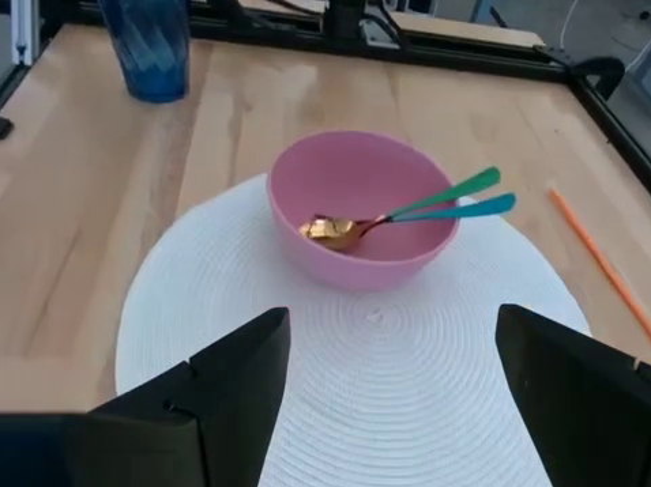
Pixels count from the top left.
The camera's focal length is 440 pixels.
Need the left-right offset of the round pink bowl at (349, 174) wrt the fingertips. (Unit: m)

Looks like 0.012m to the left.

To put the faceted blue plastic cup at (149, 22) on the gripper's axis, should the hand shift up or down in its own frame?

It's up.

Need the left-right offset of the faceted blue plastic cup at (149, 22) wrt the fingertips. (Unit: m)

Looks like 0.203m to the left.

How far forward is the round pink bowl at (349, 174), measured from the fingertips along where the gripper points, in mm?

It's 299mm.

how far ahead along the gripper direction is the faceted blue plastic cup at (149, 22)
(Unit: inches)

Roughly 14.6in ahead of the tips.

